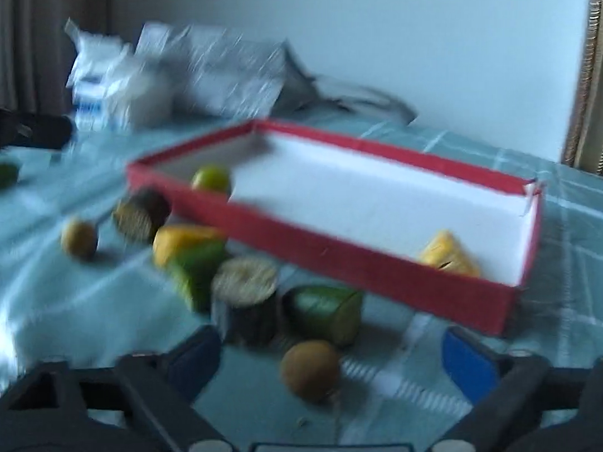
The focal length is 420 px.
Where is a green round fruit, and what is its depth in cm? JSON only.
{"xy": [212, 178], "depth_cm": 31.0}
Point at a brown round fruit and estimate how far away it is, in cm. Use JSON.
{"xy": [311, 369], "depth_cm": 17.2}
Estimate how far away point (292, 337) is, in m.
0.212
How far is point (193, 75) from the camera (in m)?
0.585
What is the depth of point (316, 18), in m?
0.786
